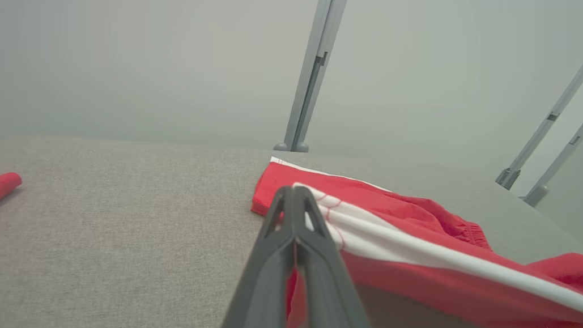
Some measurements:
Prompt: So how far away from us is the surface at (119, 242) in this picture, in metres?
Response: The surface at (119, 242) sits about 0.251 metres away.

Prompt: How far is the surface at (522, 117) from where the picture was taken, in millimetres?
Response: 1013 millimetres, roughly.

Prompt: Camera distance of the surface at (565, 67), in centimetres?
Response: 93.1 centimetres from the camera.

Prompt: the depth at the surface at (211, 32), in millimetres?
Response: About 622 millimetres.

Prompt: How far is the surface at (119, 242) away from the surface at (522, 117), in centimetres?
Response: Roughly 130.8 centimetres in a straight line.

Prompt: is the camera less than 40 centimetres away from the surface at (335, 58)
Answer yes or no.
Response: No.

